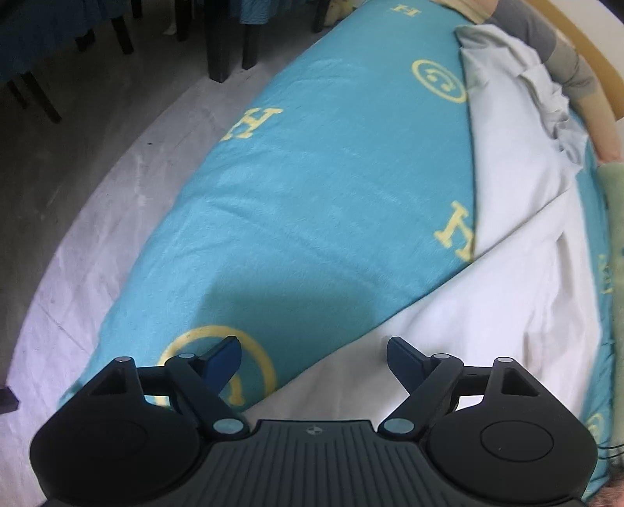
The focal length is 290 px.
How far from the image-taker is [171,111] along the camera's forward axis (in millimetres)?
604

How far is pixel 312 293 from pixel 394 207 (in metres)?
0.088

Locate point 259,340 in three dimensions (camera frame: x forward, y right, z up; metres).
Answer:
(0.162, -0.032, -0.040)

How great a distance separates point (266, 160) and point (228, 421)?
179 millimetres

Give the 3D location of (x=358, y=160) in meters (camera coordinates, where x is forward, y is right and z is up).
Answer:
(0.207, 0.032, 0.084)

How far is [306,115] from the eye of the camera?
21.5 centimetres

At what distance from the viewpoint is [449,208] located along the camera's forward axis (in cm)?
21.1

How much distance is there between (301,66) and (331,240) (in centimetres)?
20.0

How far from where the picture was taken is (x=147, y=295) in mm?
163

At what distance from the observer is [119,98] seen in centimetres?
57.8

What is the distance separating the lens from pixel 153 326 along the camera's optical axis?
0.511 feet

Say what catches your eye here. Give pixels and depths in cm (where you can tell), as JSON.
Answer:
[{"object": "green blanket", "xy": [614, 218]}, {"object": "teal bedspread", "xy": [312, 187], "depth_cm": 19.4}, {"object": "pillow", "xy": [562, 59]}, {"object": "long pale garment", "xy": [519, 250], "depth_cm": 20.7}]

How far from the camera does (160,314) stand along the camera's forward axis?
15.8 cm

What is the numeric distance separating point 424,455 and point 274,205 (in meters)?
0.167

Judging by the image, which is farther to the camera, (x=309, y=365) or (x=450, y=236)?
(x=450, y=236)

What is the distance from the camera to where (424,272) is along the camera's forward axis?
0.193m

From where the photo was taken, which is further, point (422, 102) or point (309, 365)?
point (422, 102)

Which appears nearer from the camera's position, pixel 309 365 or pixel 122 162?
pixel 309 365
